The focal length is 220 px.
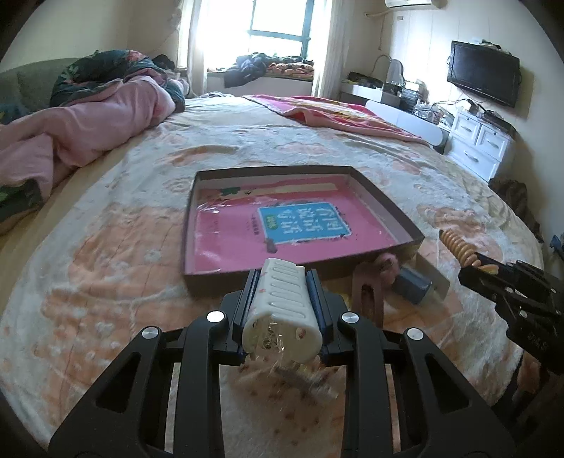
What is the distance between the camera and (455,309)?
0.189 meters

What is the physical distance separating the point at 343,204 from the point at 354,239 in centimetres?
9.0

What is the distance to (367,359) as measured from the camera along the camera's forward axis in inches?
2.14

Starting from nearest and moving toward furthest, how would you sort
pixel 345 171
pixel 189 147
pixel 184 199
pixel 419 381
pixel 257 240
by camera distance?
1. pixel 419 381
2. pixel 257 240
3. pixel 184 199
4. pixel 345 171
5. pixel 189 147

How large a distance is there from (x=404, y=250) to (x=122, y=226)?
0.404m

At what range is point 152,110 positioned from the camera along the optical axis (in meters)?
0.631

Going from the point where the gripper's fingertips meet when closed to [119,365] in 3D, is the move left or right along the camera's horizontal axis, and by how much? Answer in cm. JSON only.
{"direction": "left", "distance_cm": 5.2}

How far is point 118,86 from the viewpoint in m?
0.465

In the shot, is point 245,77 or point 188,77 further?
point 245,77

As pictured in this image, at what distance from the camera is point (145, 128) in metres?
0.633

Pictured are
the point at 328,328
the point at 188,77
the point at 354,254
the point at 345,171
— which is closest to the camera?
the point at 328,328

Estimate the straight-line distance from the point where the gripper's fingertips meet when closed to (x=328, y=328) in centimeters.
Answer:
5.9

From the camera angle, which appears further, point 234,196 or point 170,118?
point 170,118

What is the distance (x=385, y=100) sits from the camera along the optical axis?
6.293 feet

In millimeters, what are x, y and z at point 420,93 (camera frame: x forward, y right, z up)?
(1681, 1512, 1421)

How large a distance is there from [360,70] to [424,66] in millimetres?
1082

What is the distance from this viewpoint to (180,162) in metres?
0.454

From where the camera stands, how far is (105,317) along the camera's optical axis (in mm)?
153

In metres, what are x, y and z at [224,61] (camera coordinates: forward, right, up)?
(2.251, -0.762, 2.200)

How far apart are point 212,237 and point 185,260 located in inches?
2.88

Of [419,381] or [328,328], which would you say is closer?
[419,381]

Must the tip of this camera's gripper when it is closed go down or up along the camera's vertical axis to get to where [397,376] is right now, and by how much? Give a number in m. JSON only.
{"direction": "down", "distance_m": 0.020}

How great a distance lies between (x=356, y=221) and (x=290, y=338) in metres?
0.280

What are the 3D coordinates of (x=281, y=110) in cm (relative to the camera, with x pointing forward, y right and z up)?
(94.1, -0.1, 54.5)

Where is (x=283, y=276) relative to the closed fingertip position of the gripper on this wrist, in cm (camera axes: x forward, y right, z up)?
(-2.0, 0.2, 0.8)

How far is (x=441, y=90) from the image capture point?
142.9cm

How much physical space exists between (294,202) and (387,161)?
41.4 centimetres
